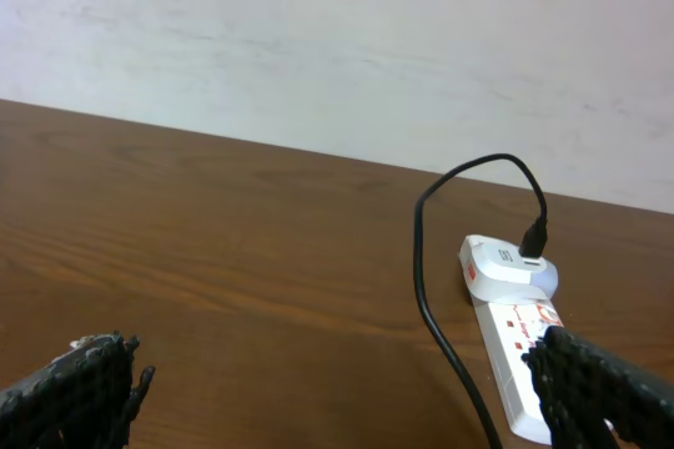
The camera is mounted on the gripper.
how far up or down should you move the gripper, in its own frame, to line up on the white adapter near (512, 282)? Down by 109 millimetres.
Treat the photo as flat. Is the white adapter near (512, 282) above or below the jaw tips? Above.
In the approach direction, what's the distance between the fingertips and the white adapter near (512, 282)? About 207 millimetres.
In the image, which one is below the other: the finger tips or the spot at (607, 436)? The spot at (607, 436).
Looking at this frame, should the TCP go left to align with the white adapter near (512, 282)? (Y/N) N
